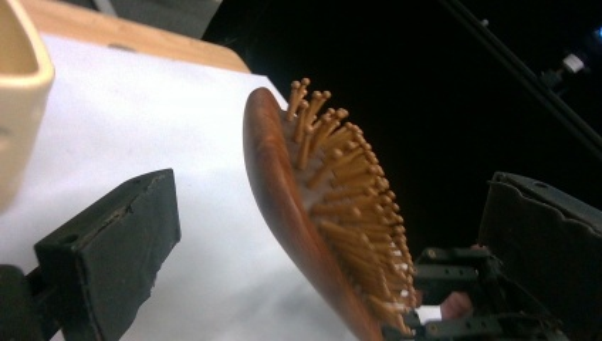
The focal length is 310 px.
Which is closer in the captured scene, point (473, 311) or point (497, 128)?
point (473, 311)

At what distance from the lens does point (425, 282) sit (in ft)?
0.703

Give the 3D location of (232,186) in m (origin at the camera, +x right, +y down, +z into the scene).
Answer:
(-0.073, 0.018, 0.335)

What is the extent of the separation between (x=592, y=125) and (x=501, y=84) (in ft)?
0.828

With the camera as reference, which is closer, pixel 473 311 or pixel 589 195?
pixel 473 311

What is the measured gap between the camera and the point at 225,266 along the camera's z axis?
0.880 ft

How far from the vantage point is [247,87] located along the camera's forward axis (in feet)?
1.656

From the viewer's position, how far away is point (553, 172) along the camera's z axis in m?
0.891

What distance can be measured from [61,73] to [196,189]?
0.162 metres

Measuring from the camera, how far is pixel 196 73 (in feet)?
1.407

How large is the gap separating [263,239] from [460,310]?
184 mm

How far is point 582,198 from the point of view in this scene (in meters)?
0.863

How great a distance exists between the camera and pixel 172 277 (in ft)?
0.760

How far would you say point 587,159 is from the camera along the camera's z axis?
2.761ft

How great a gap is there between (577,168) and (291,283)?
969 millimetres

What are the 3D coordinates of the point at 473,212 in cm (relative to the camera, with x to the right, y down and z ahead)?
(58.3, 14.2, 102.5)

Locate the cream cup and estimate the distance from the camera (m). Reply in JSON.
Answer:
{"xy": [17, 91], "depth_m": 0.127}
